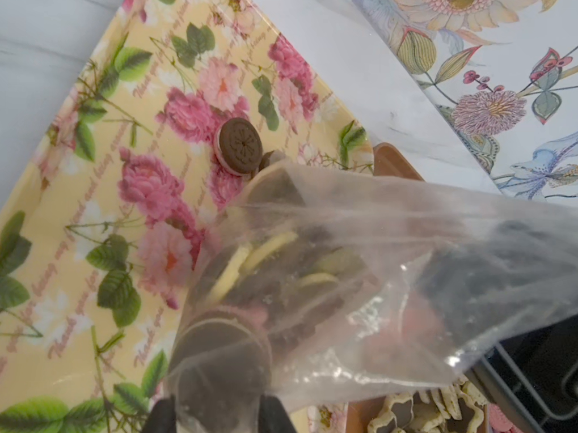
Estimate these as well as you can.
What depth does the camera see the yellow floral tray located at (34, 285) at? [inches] 5.1 inches
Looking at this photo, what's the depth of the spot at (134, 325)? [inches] 6.2 inches
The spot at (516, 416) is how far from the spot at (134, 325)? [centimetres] 14.4 centimetres
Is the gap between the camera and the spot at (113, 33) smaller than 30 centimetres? yes
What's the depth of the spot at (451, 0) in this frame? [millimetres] 425 millimetres
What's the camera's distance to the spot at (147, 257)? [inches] 6.6 inches
